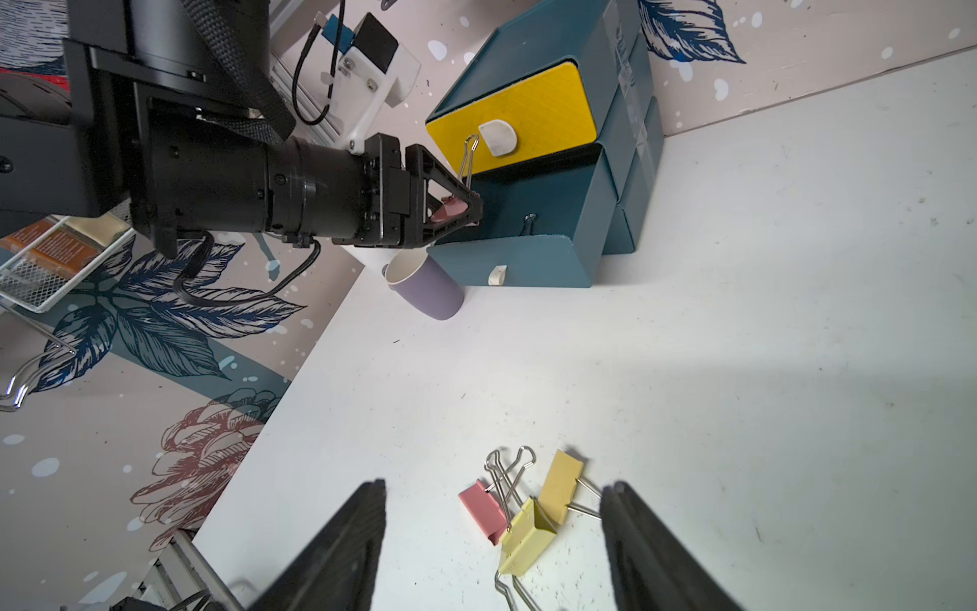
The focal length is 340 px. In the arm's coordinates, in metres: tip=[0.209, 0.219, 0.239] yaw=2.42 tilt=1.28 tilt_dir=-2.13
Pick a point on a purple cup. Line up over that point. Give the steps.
Purple cup: pixel (428, 288)
Spot straight below the gripper: (649, 600)
Error right in the image ≈ -0.186 m
Error up in the image ≈ 0.319 m
Image right, in the arm's axes = (cos(yaw), sin(yaw)) = (cos(2.42), sin(2.42)) = (-0.751, 0.661)
Image up, in the arm's axes = (-sin(yaw), cos(yaw)) = (-0.661, -0.751)
Move = error right · image right + error up · image up = -0.186 · (-0.751, 0.661) + 0.319 · (-0.661, -0.751) = (-0.071, -0.363) m
New position = tip + move = (0.209, 0.219) + (-0.071, -0.363) = (0.138, -0.144) m
Distance to move = √((-0.071)² + (-0.363)²) = 0.370 m
Lined up before the move (within 0.02 m)? 0.370 ≥ 0.02, so no
